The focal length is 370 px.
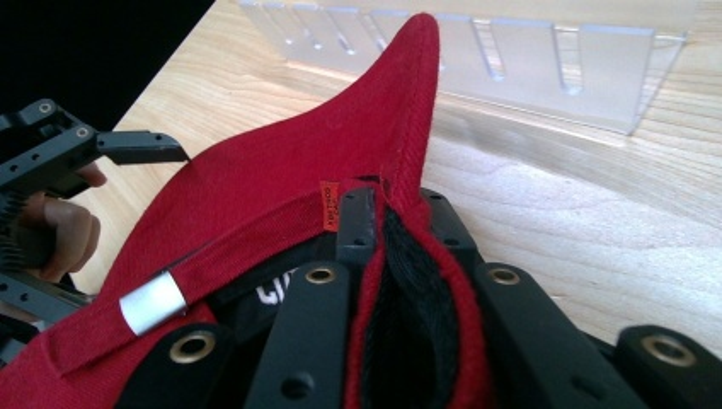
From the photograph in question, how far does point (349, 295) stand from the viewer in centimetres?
7.0

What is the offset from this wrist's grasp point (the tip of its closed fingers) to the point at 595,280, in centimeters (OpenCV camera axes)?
(9.7, 2.8, 5.3)

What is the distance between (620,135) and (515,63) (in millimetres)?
65

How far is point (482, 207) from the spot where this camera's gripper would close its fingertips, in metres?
0.108

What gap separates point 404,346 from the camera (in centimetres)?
7.6

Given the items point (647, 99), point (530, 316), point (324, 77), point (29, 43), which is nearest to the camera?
point (530, 316)

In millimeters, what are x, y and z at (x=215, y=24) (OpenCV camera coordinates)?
(-180, -222, 456)

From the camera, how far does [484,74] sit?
0.204 metres

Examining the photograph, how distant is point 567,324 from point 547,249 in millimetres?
131

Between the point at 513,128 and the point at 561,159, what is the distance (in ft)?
0.108

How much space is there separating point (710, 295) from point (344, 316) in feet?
0.540

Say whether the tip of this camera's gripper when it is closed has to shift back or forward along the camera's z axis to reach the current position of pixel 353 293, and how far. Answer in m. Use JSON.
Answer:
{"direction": "back", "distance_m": 0.037}

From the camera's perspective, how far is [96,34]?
55.4cm

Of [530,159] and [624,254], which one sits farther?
[530,159]

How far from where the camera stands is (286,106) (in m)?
0.321

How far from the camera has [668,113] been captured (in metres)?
0.180

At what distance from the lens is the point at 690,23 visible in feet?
0.626

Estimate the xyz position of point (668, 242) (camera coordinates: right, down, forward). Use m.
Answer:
(0.133, 0.017, 0.158)

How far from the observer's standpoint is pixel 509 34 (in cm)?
16.6

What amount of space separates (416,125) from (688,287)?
139mm

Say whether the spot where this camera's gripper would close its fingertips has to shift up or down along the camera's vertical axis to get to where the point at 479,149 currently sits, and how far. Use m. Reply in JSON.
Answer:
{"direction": "up", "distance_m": 0.039}

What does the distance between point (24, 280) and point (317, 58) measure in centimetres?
24.0

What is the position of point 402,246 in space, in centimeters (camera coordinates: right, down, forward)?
(0.9, 0.9, 8.2)

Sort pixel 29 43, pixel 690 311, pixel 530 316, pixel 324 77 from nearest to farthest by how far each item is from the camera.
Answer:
pixel 530 316 → pixel 690 311 → pixel 324 77 → pixel 29 43

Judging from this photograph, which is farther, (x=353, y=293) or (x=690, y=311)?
(x=690, y=311)

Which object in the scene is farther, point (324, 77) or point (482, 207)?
point (324, 77)

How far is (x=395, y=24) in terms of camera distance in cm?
21.2
